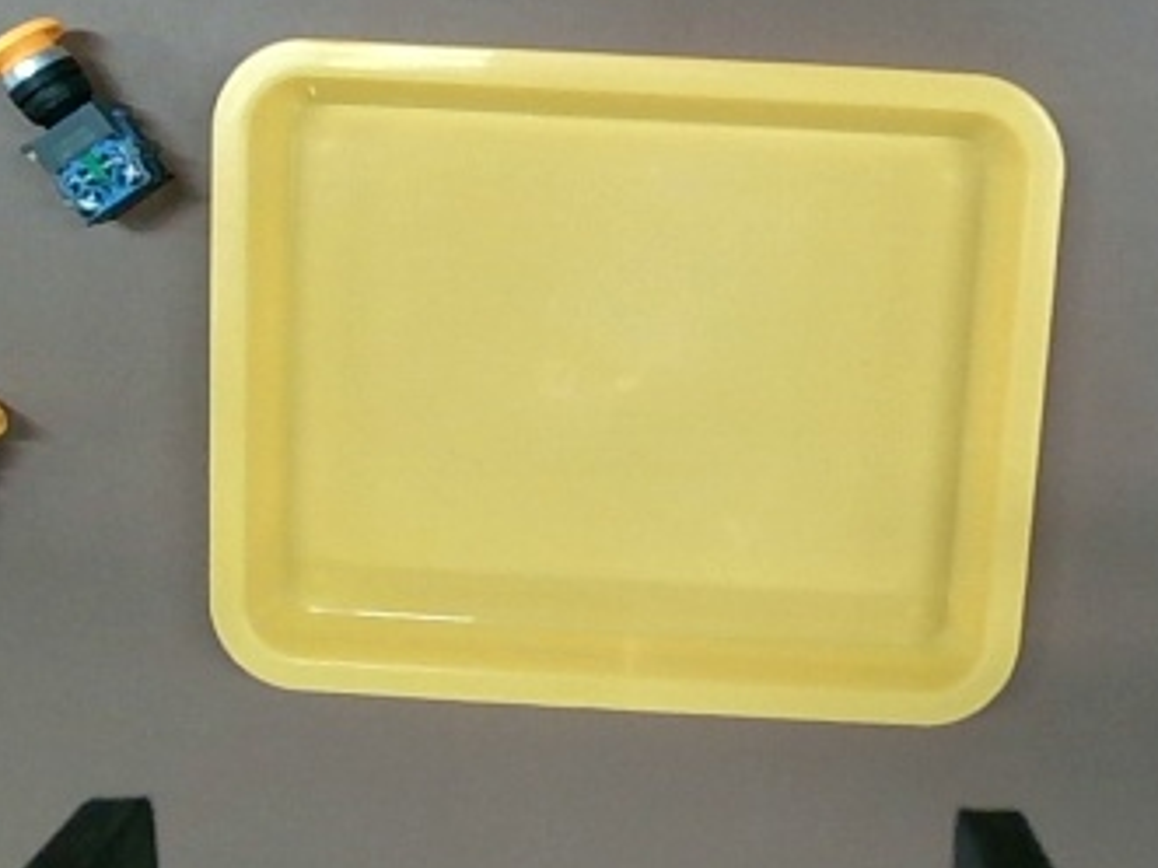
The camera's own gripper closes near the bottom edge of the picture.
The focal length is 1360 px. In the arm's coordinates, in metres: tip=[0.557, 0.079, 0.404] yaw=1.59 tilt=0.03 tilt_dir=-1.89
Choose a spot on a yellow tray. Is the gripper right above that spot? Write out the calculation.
Yellow tray: pixel (631, 369)
Going straight down, the gripper lands at: (653, 388)
Gap right in the picture: about -0.009 m
Gap up in the picture: about 0.008 m
Picture right, in the arm's axes = (cos(yaw), sin(yaw)) = (cos(1.59), sin(1.59)) = (-0.019, 1.000)
Picture up, in the arm's axes = (-sin(yaw), cos(yaw)) = (-1.000, -0.019)
Move = gap right * picture right + gap up * picture up = -0.009 * (-0.019, 1.000) + 0.008 * (-1.000, -0.019) = (-0.008, -0.009) m
New position = tip + move = (0.557, 0.079) + (-0.008, -0.009) = (0.549, 0.070) m
Length of the move = sqrt((-0.008)^2 + (-0.009)^2) = 0.012 m
Lined up (within 0.02 m)? 0.012 < 0.02, so yes
